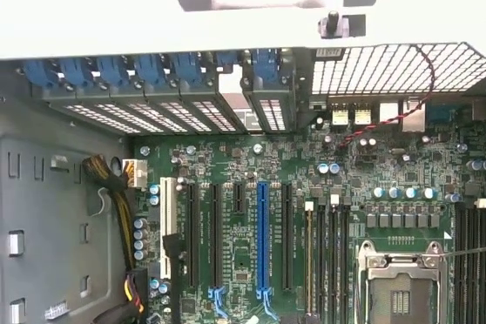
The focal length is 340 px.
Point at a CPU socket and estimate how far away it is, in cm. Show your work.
Location: (403, 285)
Edges: (361, 301), (447, 301)
Span in pixels = 447 - 361 = 86 px
Physical span ≈ 7.1 cm
Depth = focal length × physical span / span in pixels = 340 × 7.1 / 86 = 28.1 cm
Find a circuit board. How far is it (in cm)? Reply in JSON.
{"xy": [388, 191], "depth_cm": 28.8}
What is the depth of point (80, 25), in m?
0.150
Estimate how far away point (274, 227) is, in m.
0.296
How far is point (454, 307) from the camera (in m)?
0.286
